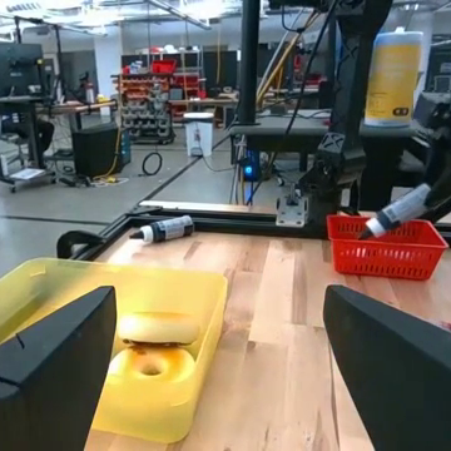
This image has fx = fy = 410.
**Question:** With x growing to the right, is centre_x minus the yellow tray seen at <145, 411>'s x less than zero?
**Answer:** No

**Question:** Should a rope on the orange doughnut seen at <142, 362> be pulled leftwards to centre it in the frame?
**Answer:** No

